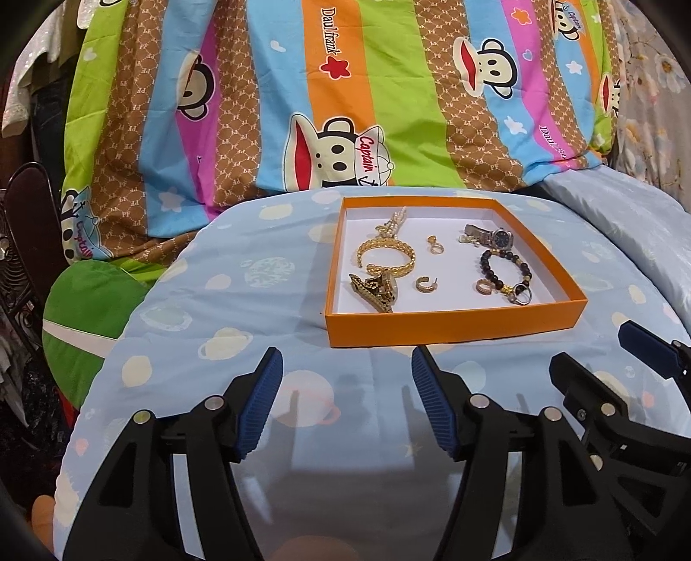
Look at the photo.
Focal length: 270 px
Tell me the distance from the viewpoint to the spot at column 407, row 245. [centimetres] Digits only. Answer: 26.3
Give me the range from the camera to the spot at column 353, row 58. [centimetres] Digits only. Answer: 43.3
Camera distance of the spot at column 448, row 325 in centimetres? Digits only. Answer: 16.2
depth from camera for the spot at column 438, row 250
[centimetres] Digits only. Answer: 26.9
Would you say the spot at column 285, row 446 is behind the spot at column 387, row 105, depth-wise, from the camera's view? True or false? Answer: false
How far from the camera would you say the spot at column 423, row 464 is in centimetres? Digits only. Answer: 11.2
